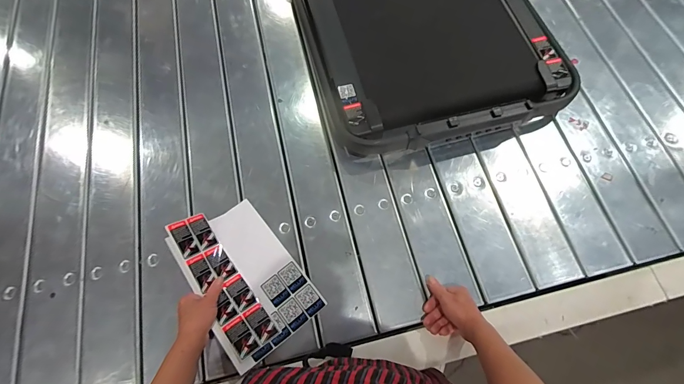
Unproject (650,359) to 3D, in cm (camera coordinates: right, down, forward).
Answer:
(120.2, 65.3, 125.4)

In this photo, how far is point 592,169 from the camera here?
70.3cm

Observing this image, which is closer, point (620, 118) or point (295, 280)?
point (295, 280)

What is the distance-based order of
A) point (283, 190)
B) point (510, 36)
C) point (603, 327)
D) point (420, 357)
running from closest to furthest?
1. point (420, 357)
2. point (283, 190)
3. point (510, 36)
4. point (603, 327)

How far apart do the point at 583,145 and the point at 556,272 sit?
12.08 inches

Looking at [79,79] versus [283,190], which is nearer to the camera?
[283,190]

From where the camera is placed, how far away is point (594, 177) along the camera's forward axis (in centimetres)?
69.7

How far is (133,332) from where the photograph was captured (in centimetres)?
60.0

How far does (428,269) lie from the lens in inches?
24.54

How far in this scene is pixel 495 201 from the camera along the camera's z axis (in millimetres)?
675

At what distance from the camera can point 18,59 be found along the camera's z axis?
0.889 metres

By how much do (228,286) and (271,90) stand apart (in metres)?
0.448

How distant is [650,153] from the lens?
0.704 metres

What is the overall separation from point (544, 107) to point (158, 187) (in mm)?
822

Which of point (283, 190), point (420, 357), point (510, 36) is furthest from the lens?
point (510, 36)

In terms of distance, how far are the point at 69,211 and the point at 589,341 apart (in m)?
1.703

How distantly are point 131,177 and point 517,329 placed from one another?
81.3 cm

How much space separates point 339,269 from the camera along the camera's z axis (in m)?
0.628

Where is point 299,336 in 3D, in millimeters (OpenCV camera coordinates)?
(-73, 250, 583)

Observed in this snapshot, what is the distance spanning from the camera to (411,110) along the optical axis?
0.707m

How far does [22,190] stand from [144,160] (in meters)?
0.249

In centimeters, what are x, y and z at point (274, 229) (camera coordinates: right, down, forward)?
(-13.2, 7.4, 66.2)

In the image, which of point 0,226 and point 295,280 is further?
point 0,226
